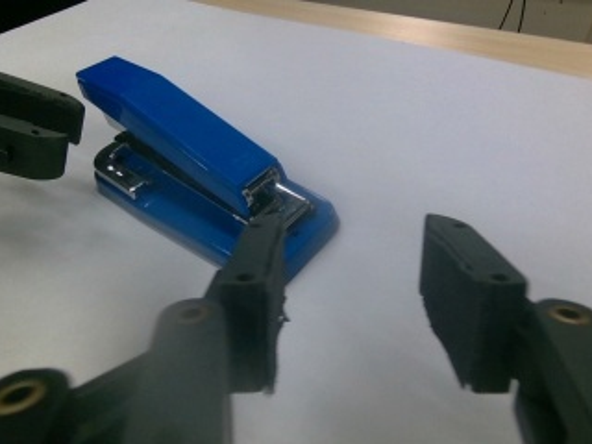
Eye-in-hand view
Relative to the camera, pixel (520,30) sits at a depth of 117.8 cm.
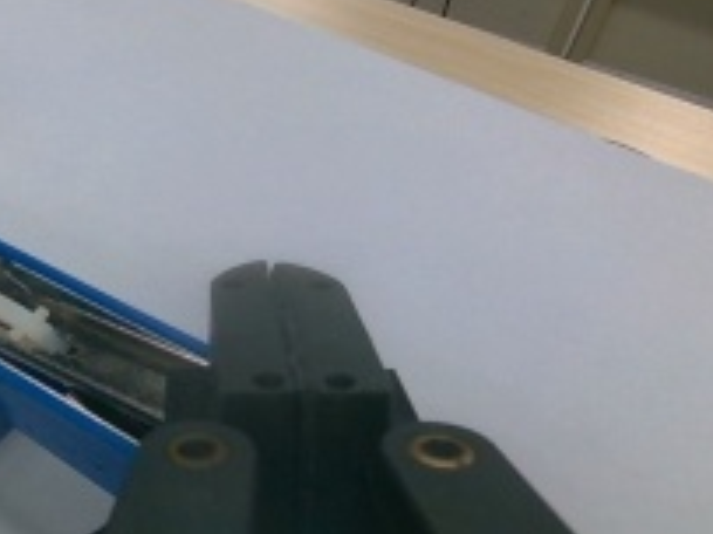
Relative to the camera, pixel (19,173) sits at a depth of 19.9 cm.
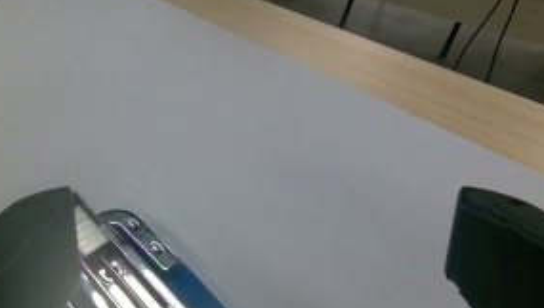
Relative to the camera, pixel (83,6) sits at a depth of 37.1 cm.
